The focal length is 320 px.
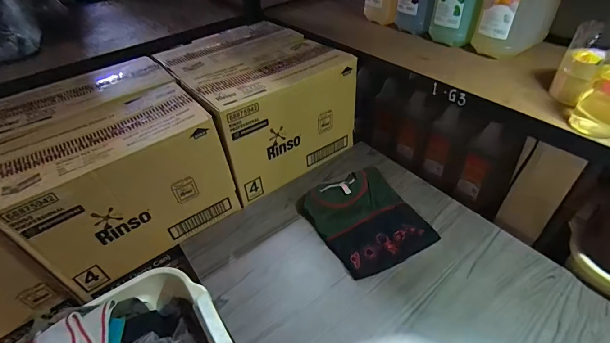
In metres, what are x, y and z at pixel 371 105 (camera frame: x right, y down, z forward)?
(0.244, -0.243, 1.182)

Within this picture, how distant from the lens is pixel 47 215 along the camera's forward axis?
549 millimetres

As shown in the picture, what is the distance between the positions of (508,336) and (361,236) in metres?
0.318

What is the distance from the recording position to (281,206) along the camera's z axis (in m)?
0.831

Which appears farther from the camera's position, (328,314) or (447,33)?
(447,33)

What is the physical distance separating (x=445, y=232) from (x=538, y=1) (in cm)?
53.9

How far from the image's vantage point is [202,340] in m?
0.659

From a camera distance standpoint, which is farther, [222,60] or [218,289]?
[222,60]

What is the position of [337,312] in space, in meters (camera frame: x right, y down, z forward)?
(0.063, 0.273, 0.622)

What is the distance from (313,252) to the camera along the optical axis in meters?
0.732

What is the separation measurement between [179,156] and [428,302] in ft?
1.872

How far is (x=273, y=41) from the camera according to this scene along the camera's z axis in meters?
0.918

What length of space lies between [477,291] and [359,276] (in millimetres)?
231

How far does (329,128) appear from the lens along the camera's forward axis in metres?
0.890

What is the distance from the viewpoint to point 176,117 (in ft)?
2.165

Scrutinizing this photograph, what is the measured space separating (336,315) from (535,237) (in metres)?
0.559

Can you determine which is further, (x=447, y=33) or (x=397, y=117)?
(x=397, y=117)

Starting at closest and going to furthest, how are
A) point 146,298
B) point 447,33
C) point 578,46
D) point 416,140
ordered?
point 578,46, point 146,298, point 447,33, point 416,140

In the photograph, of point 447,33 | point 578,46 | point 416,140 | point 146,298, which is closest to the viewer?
point 578,46

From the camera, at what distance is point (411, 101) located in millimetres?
1035

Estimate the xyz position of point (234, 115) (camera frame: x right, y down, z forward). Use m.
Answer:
(-0.149, -0.118, 0.673)

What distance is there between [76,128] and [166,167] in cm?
21.2

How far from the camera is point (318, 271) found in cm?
69.5
